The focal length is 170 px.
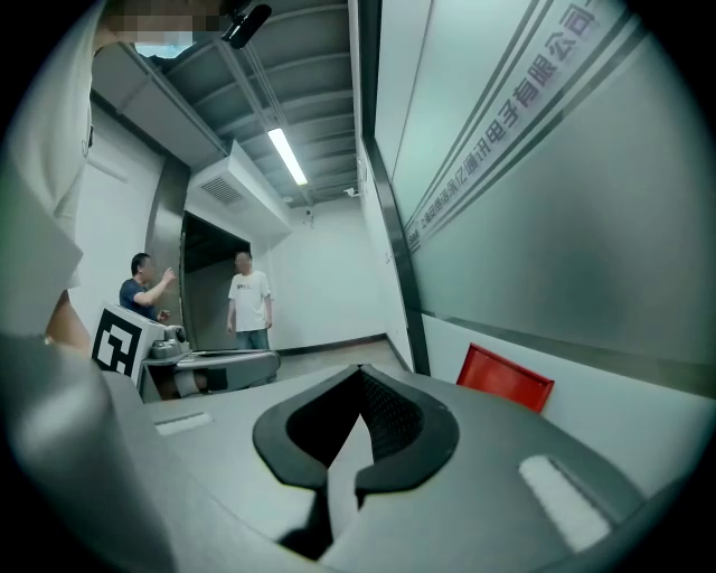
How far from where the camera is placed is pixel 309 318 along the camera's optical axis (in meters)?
3.479

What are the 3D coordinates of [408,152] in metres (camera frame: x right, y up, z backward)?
(0.281, 0.726, -0.788)

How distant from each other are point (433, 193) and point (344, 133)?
7.842 ft

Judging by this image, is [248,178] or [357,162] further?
[357,162]

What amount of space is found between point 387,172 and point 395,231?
0.537 metres

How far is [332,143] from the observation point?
2241 mm

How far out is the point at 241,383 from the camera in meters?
0.122

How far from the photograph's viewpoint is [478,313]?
1.751 feet

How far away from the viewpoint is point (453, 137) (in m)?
0.413

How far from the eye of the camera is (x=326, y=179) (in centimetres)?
306.9

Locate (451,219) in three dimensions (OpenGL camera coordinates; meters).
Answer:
(0.368, 0.247, -0.597)

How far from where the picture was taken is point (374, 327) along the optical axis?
342.7 cm

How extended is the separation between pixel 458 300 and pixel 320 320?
3154 millimetres

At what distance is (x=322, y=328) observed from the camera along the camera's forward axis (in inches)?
136.26

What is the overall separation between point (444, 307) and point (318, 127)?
2.789 m

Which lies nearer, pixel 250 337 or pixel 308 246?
pixel 250 337

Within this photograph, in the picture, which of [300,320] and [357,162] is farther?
[300,320]
